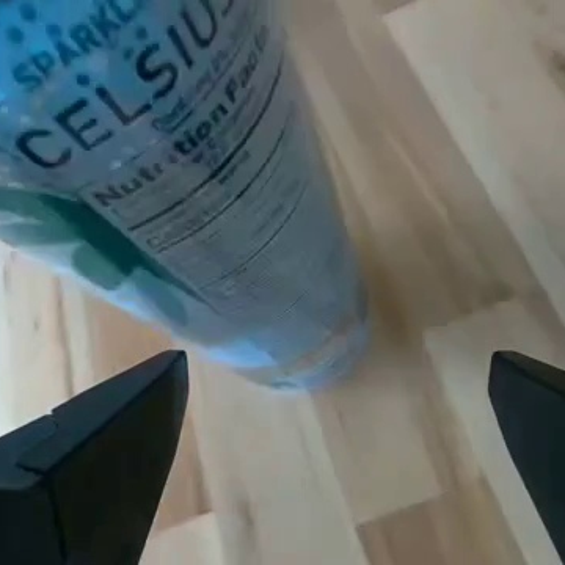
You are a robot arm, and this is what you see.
[request] What depth would a depth sensor at the camera report for the can at x=96, y=120 in centimetres? Return JSON.
[reply] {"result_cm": 5.8}
[request] What's the sideways correction so the jaws line up with the can at x=96, y=120 in centimetres? Return JSON. Count left as positive.
[reply] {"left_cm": 3.3}
